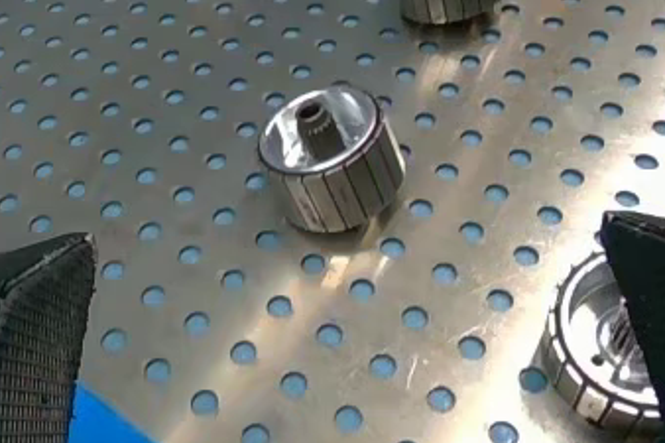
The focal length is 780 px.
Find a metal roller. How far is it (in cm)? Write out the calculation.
Location: (327, 148)
Endpoints: (273, 188), (390, 130)
Apparent size = √((390 - 273)² + (188 - 130)²) = 131 px
Real size ≈ 3.5 cm
Depth = focal length · real size / apparent size = 780 · 3.5 / 131 = 20.8 cm
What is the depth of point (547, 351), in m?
0.178
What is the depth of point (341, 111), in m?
0.218
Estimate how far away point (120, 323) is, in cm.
20.6
